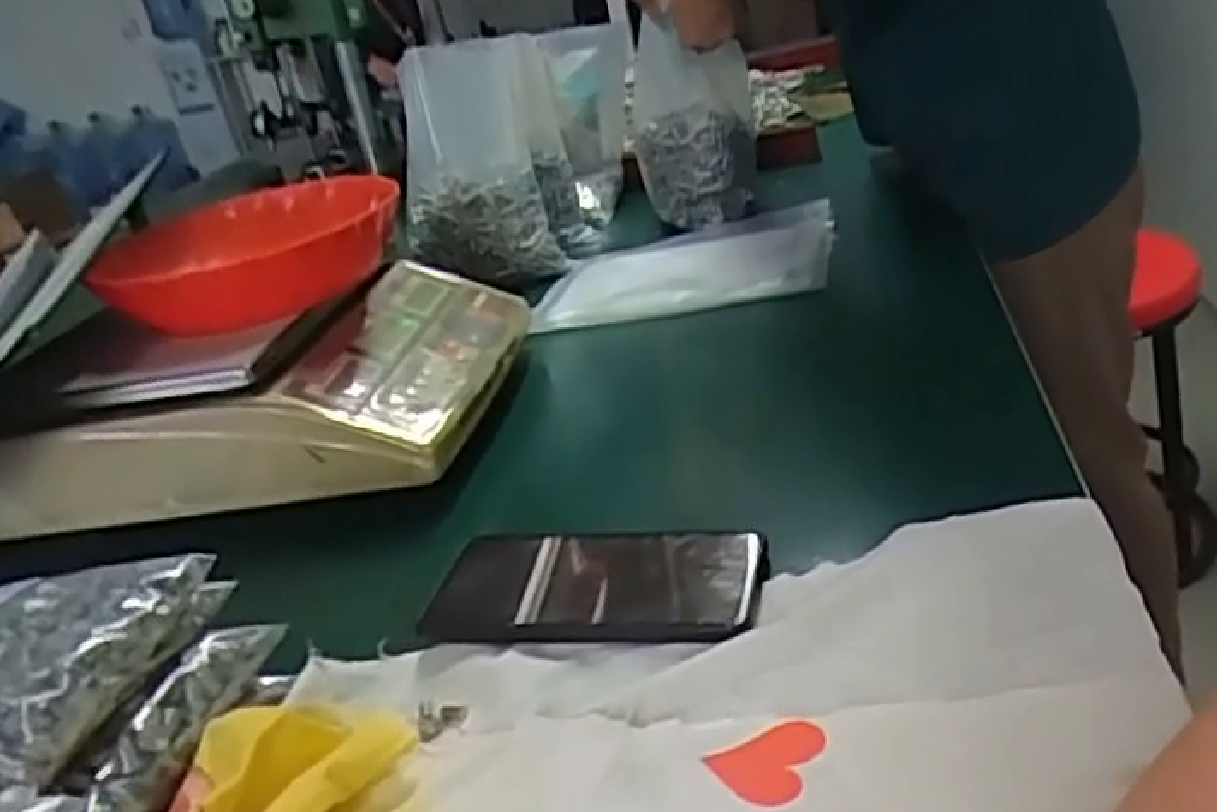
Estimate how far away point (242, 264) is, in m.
0.73
